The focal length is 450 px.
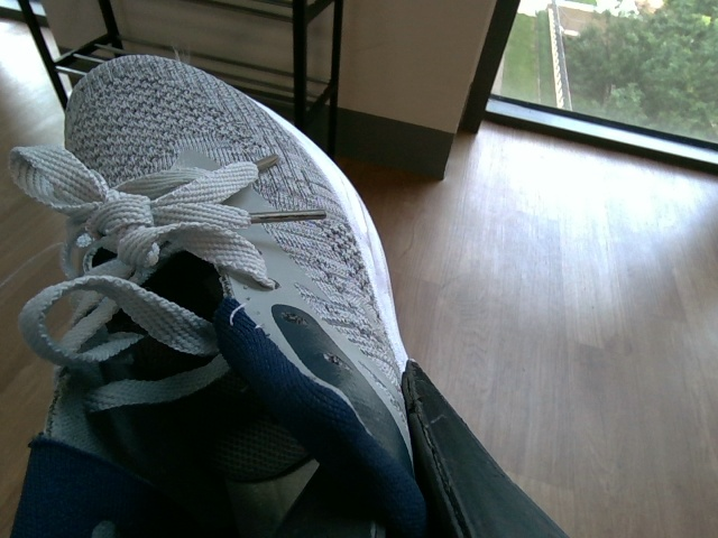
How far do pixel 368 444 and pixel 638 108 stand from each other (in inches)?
62.96

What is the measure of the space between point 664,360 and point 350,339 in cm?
84.5

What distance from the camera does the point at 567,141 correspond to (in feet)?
4.221

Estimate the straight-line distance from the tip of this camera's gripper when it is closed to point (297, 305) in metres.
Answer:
0.029

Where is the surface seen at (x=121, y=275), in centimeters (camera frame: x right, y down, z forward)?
(-4.9, 0.0, 9.3)

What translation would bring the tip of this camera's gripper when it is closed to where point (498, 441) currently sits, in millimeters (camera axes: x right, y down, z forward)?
(184, 207, 511)

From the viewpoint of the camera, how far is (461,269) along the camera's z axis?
834 mm

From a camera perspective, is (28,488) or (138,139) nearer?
(28,488)

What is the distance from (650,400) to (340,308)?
2.528ft

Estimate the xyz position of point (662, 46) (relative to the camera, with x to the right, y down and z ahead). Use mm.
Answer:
(839, -631, 1225)

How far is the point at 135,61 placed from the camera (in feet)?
0.516

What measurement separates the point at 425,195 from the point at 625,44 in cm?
80.5

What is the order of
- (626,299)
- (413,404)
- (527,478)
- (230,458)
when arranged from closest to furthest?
(413,404), (230,458), (527,478), (626,299)

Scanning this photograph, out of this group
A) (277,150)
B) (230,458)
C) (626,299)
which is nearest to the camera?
(230,458)

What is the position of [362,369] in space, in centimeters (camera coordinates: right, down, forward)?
(0.1, 1.7, 8.1)

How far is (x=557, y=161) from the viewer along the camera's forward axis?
1186 millimetres

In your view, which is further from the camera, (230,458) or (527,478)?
(527,478)

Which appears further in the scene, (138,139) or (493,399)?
(493,399)

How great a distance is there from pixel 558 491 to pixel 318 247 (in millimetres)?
606

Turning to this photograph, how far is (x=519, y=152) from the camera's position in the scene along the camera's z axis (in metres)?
1.195

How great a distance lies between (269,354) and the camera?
6.6 centimetres

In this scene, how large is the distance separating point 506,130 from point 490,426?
0.941 metres

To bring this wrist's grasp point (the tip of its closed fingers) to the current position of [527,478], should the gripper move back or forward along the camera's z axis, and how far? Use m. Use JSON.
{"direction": "forward", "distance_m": 0.482}

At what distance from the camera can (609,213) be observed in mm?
1038

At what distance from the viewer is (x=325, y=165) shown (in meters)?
0.155

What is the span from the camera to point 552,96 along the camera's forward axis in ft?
4.304

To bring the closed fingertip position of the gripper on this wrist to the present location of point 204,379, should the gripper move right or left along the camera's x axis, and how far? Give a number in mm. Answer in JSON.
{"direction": "left", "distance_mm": 41}
